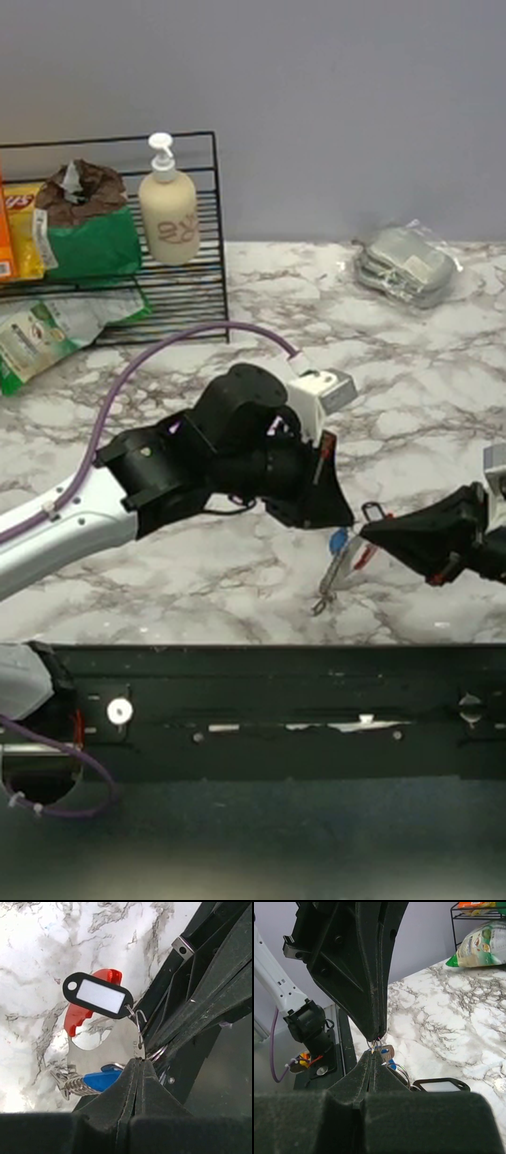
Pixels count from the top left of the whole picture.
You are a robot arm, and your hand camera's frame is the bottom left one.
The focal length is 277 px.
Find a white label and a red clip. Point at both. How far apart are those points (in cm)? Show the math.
White label: pixel (96, 995), depth ≈ 19.0 cm
Red clip: pixel (81, 1014), depth ≈ 25.3 cm
Gap across the image ≈ 2.8 cm
Depth gap = 25.3 - 19.0 = 6.3 cm
Straight-line distance = √(gap across the image² + depth gap²) = √(2.8² + 6.3²) = 6.9 cm
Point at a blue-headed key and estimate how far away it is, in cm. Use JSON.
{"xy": [101, 1080], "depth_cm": 18.6}
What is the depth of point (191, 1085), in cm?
45.8
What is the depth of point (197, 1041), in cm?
46.8
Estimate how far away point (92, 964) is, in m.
0.365
